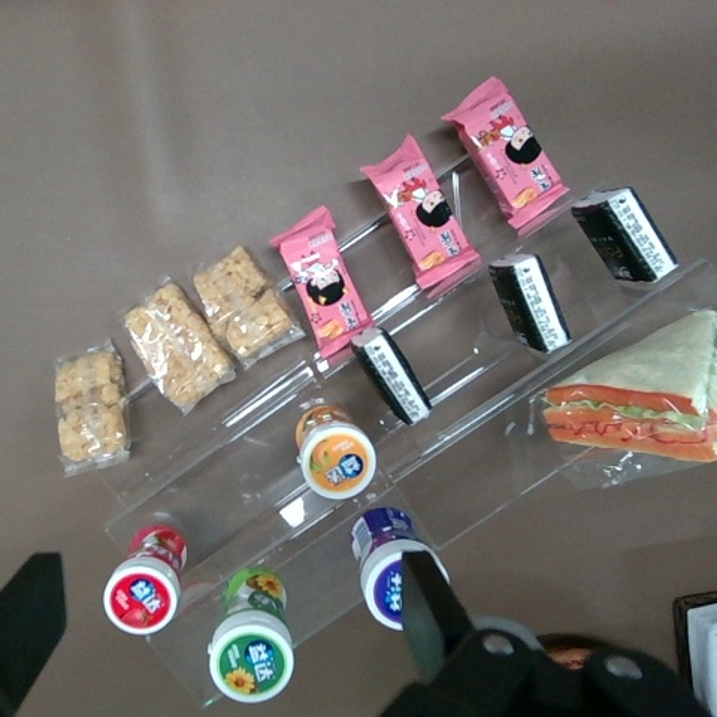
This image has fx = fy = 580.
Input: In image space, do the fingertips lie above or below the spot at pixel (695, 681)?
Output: In the photo, the fingertips are above the spot at pixel (695, 681).
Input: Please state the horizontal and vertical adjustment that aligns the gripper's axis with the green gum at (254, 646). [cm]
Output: You'd move 0.4 centimetres left and 15.8 centimetres down.
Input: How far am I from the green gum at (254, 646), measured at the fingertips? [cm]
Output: About 25.2 centimetres from the green gum at (254, 646).
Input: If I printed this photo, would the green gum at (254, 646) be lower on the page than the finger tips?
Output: Yes.
